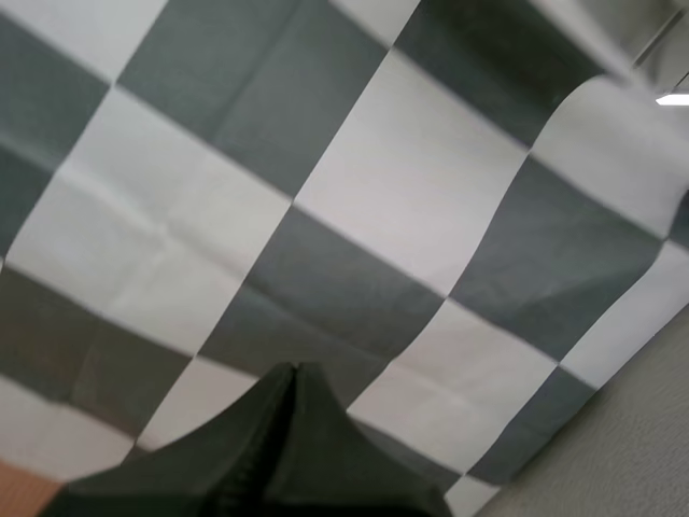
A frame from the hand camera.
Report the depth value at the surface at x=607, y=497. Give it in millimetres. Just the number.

389

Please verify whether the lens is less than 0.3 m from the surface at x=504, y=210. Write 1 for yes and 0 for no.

0

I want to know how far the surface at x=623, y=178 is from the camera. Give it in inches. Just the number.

15

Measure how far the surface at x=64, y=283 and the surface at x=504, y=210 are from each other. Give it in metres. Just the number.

0.37

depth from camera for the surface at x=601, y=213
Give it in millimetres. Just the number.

386

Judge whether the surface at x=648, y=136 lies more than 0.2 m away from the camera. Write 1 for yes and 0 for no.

1

